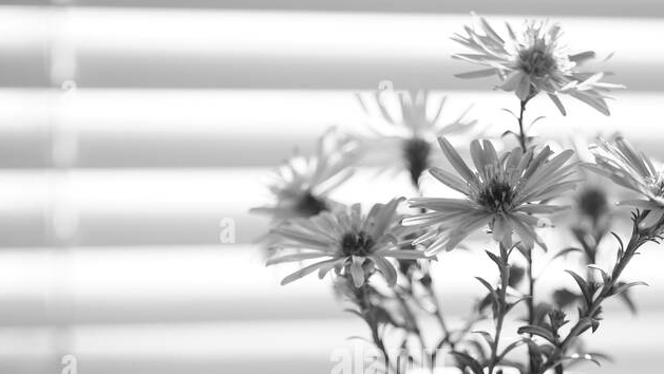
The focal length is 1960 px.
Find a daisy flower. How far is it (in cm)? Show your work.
Position in the image: (496, 195)
Edge pixels: (404, 222), (577, 172)
Apparent span = √((577 − 404)² + (222 − 172)²) = 180 px
Physical span ≈ 5.5 cm
Distance from the camera = focal length × physical span / apparent span = 1960 × 5.5 / 180 = 59.9 cm
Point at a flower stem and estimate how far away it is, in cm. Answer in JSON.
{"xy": [498, 310], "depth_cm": 61.6}
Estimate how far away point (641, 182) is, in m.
0.604
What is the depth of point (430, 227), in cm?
59.9
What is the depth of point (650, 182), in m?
0.606
